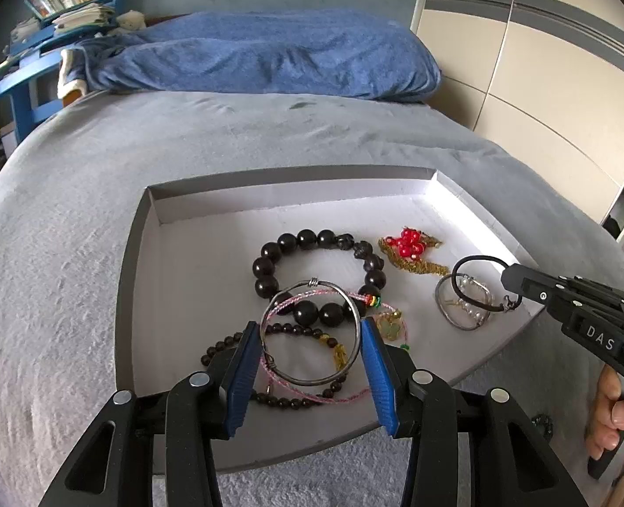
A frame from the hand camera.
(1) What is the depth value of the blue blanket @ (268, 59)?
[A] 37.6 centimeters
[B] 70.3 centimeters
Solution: B
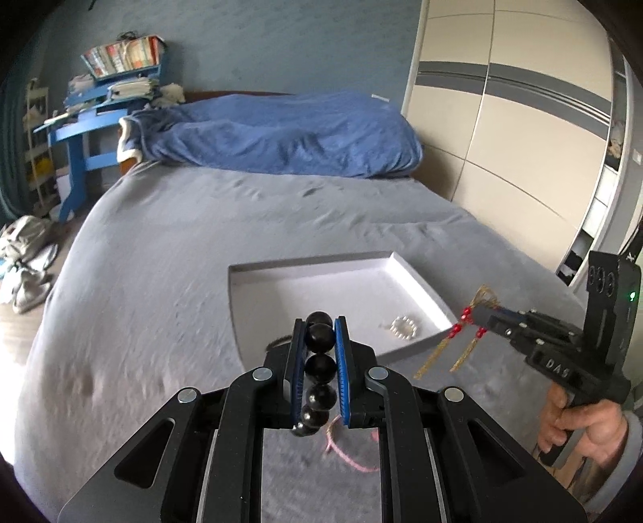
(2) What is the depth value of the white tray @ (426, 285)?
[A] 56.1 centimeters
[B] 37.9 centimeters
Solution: B
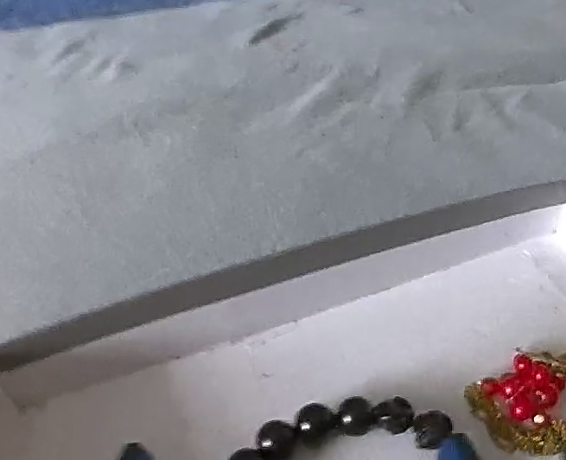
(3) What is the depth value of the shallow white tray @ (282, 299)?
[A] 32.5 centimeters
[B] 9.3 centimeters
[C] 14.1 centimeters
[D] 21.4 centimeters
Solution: D
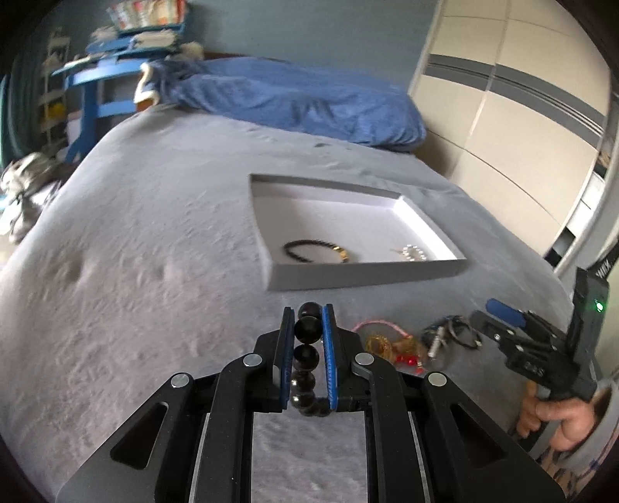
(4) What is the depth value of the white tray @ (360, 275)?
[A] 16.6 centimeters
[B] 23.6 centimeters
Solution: B
